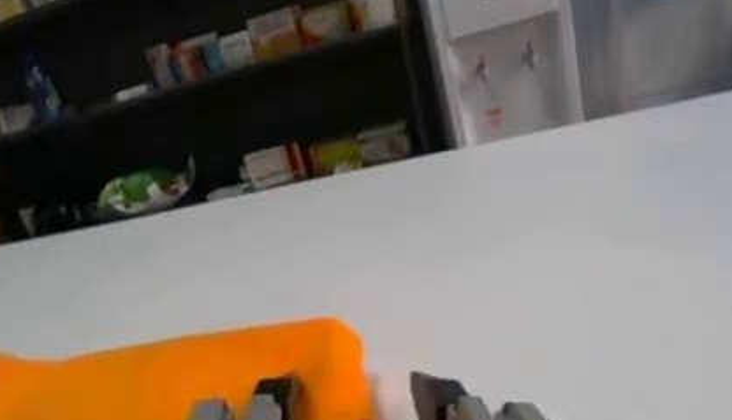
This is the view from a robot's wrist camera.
**Question:** Check whether the distance from the camera to the surface at (x=282, y=417) exceeds 0.39 meters.
**Answer:** No

**Question:** Check whether the distance from the camera to the surface at (x=322, y=218) exceeds 0.85 meters.
**Answer:** No

**Question:** Check whether the distance from the camera to the surface at (x=622, y=58) exceeds 3 meters.
**Answer:** No

**Question:** Check whether the distance from the camera to the surface at (x=479, y=188) exceeds 0.9 meters.
**Answer:** No

